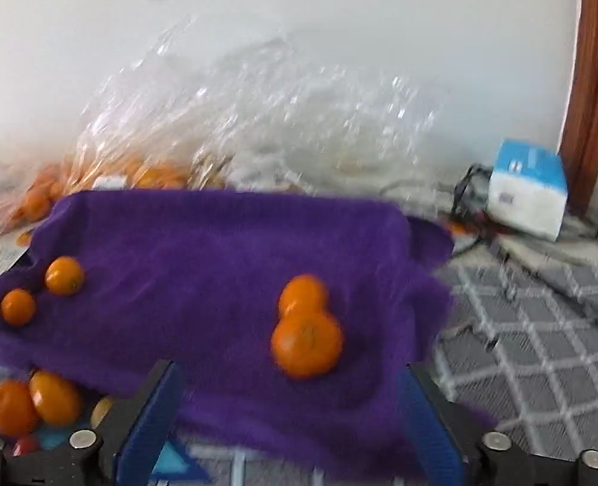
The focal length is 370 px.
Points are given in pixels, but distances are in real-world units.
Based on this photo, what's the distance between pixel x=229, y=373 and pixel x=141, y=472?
15.1 centimeters
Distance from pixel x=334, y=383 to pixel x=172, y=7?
43.9 centimeters
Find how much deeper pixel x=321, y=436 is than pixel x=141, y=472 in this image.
9.0 centimeters
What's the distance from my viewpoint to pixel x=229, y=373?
21.5 centimeters
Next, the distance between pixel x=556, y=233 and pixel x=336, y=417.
31.8 centimeters
